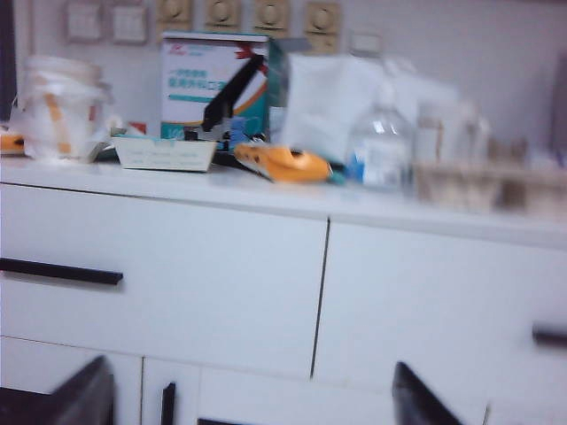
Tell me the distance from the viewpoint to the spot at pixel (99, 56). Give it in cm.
110.4
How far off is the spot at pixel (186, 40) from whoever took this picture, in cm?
87.6
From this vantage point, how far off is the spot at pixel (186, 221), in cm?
44.0
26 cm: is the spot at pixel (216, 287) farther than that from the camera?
yes
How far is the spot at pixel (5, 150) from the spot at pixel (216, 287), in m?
0.331
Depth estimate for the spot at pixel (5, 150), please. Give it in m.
0.515
